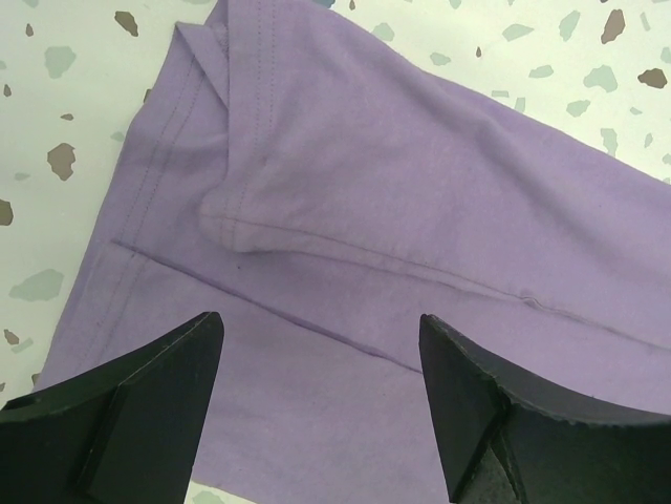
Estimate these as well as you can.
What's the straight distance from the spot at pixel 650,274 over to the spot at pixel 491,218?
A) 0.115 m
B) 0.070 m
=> A
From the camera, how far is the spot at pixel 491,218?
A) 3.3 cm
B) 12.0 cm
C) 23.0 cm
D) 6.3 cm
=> C
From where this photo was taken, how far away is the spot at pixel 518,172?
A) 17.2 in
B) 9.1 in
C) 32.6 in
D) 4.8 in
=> B
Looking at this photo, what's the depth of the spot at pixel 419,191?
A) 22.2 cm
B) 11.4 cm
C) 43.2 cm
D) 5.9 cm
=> A
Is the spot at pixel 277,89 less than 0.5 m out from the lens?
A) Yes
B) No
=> A
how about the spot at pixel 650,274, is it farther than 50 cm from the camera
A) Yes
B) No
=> B
